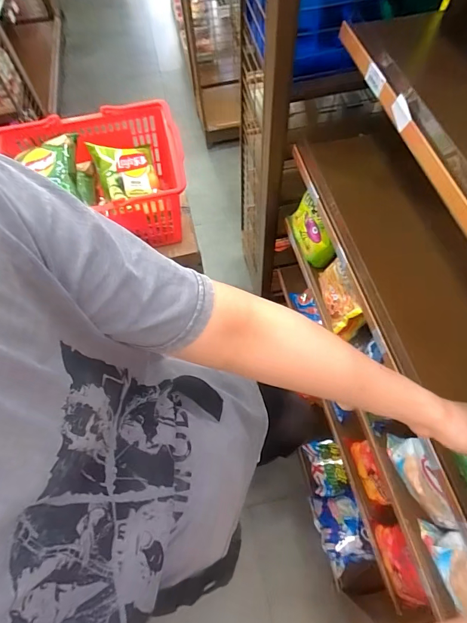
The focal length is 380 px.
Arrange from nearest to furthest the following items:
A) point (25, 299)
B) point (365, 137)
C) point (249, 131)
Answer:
point (25, 299)
point (365, 137)
point (249, 131)

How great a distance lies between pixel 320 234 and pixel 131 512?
2.243 feet

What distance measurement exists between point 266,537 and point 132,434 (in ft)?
3.73

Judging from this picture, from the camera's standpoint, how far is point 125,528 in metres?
0.35

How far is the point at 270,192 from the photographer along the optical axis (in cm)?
112.4

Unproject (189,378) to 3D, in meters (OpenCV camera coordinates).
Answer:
(-0.059, 0.090, 0.508)

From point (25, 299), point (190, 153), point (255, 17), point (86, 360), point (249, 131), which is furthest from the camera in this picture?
point (190, 153)

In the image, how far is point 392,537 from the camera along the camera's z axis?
0.84 meters

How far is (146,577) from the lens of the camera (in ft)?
1.11

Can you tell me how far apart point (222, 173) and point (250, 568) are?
176.2cm

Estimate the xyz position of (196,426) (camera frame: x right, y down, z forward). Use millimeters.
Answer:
(-47, 146, 484)

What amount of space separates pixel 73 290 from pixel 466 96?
2.166 ft

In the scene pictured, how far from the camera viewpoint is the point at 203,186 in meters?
2.10

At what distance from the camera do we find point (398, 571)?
0.82m

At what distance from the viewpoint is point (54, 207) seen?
27.2 cm

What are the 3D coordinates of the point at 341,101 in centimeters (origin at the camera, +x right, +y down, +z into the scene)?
(23.6, -45.7, 82.8)

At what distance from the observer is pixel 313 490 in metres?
1.13

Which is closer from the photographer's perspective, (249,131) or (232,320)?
(232,320)

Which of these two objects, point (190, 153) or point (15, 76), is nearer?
point (15, 76)

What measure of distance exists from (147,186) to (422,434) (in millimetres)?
789

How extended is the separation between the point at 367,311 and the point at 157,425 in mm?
405

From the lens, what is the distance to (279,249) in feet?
4.29

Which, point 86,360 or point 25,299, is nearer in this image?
point 25,299
